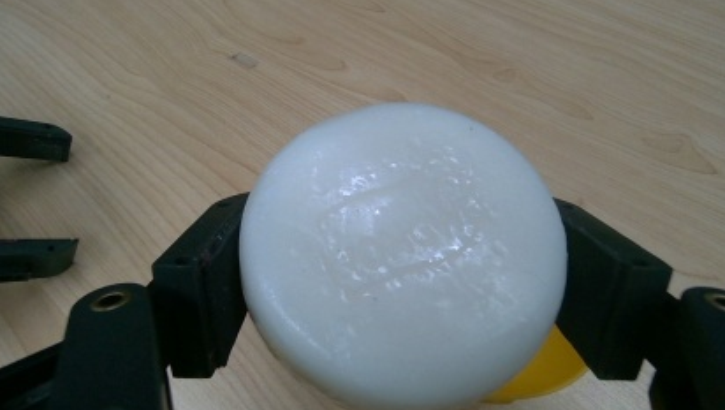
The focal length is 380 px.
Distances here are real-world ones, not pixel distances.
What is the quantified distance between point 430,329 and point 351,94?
0.665ft

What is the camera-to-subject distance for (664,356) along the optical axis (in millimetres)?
66

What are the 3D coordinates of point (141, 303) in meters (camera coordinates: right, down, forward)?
(-0.037, 0.016, 0.063)

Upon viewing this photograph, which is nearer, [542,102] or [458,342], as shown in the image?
[458,342]

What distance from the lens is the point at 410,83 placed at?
0.810 feet

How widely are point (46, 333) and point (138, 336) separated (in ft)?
0.575

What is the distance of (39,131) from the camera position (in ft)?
0.677

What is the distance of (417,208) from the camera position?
0.073 metres

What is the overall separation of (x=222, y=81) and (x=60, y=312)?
0.531 feet

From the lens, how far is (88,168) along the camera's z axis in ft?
0.739

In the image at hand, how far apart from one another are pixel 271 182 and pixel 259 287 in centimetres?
2.1

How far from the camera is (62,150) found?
0.221m

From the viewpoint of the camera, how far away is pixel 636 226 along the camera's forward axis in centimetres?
19.4

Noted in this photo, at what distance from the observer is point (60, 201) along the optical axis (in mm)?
215

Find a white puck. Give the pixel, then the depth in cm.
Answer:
[402,257], 6.9 cm

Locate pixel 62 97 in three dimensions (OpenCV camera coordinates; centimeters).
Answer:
(-20.3, -7.3, 25.5)

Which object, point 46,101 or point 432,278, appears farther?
point 46,101

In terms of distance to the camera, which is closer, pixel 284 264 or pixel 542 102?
pixel 284 264
